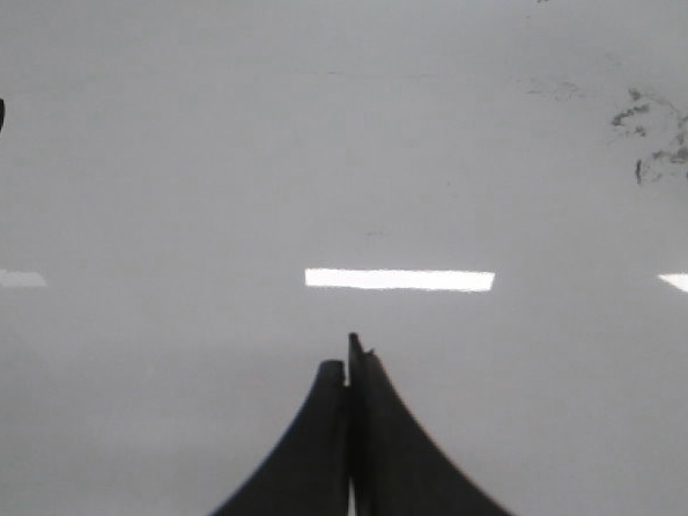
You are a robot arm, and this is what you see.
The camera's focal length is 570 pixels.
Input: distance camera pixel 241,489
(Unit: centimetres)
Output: 7.1
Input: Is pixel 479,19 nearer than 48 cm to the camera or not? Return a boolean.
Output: true
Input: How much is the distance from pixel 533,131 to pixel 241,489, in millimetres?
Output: 317
